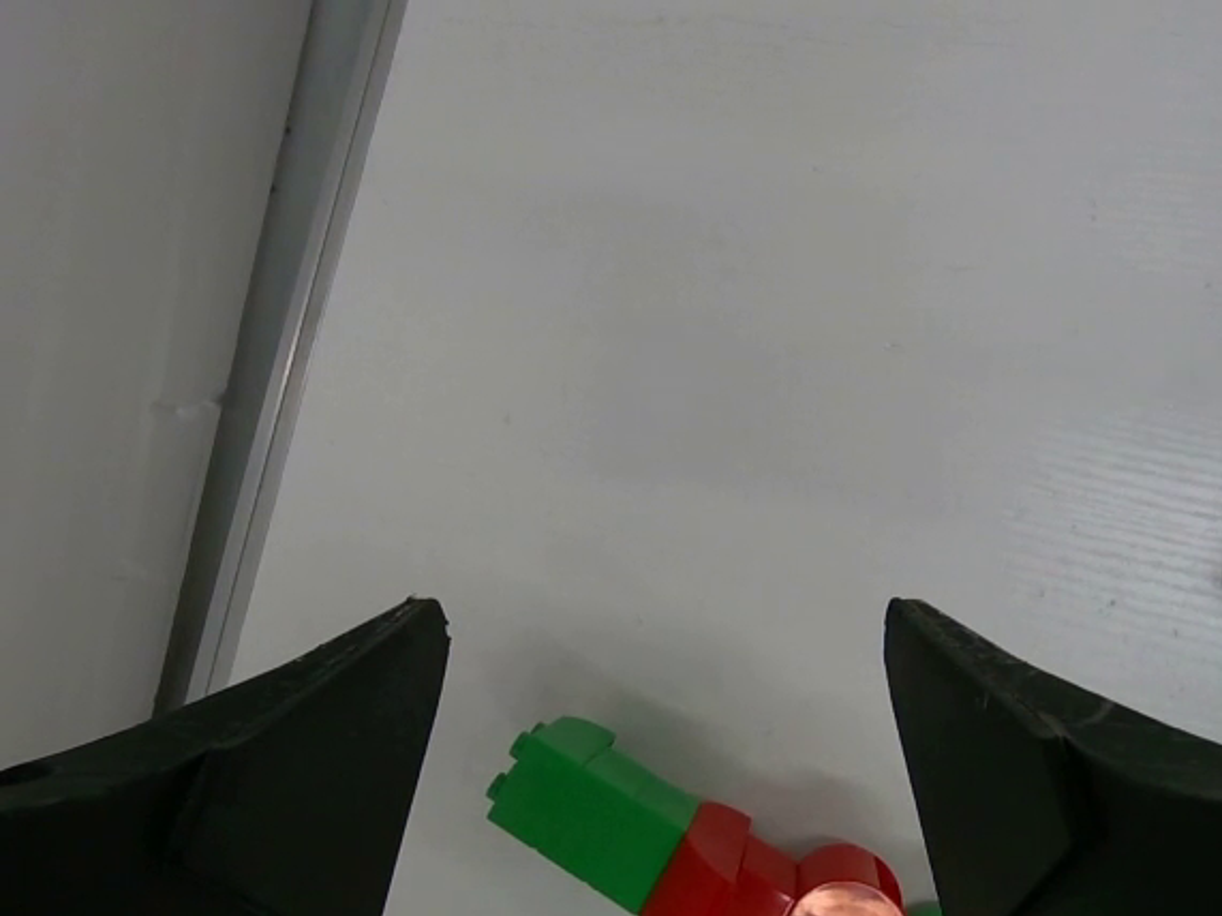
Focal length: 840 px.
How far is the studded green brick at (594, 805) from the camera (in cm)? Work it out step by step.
True span ~ 6.1 cm
Edges: (512, 751), (671, 856)
Span in the image = sqrt((671 - 512)**2 + (856 - 751)**2) = 191 px
Depth = focal length * true span / span in the image = 840 * 6.1 / 191 = 26.8 cm
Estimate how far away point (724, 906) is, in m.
0.250
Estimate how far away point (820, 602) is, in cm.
30.2
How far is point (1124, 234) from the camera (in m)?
0.288
